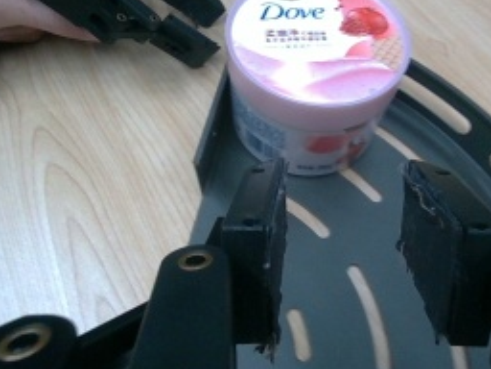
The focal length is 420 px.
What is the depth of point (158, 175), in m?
0.247
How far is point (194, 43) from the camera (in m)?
0.261
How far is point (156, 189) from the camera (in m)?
0.243
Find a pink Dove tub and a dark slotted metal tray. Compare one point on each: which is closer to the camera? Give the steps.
Pink Dove tub: pixel (315, 70), depth ≈ 20.4 cm
Dark slotted metal tray: pixel (350, 264), depth ≈ 23.2 cm
Depths: 20.4 < 23.2
Answer: pink Dove tub
